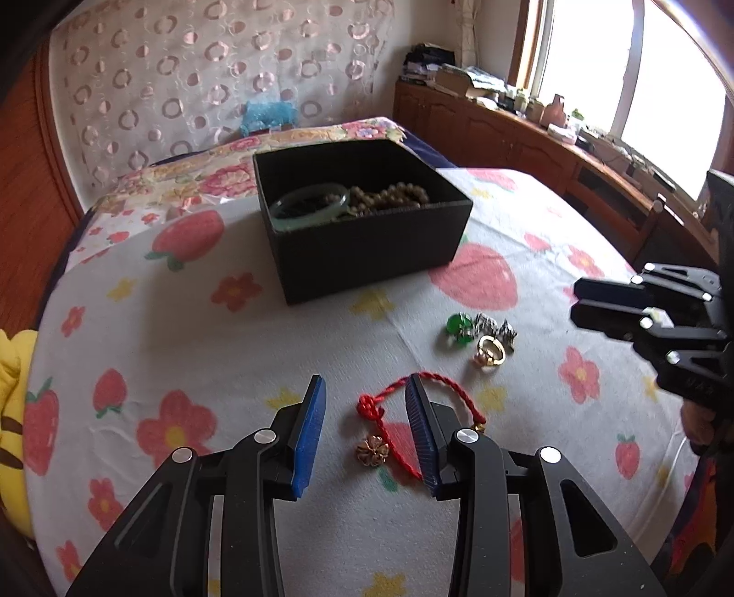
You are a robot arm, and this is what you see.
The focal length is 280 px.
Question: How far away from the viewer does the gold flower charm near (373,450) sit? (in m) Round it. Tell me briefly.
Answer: About 0.12 m from the camera.

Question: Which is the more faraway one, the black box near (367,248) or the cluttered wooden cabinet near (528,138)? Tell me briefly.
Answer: I'd go with the cluttered wooden cabinet.

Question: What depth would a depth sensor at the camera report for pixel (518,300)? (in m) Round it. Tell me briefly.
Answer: Around 0.19 m.

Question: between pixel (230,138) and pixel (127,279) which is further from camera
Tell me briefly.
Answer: Farther: pixel (230,138)

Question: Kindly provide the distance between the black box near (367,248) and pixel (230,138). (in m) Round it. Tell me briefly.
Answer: About 1.98 m.

